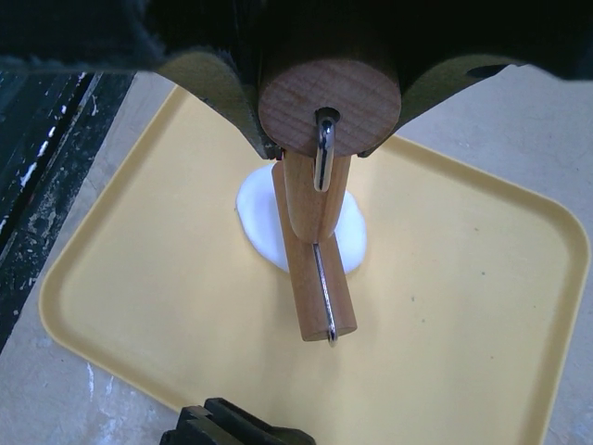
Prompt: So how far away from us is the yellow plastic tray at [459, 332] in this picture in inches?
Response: about 9.9 inches

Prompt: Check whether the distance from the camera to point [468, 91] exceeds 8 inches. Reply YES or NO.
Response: YES

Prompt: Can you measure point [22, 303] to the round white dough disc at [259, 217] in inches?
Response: about 6.5 inches

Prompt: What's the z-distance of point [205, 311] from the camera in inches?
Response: about 10.0 inches

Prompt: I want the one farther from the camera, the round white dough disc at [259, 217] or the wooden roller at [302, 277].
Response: the round white dough disc

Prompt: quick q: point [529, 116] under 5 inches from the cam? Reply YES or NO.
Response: NO

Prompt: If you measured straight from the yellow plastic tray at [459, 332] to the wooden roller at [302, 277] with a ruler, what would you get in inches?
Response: about 4.6 inches

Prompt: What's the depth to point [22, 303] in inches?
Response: about 10.1 inches

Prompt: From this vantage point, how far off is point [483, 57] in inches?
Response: about 2.2 inches

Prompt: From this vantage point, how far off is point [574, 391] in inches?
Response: about 9.5 inches

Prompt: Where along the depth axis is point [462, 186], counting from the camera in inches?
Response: about 11.1 inches

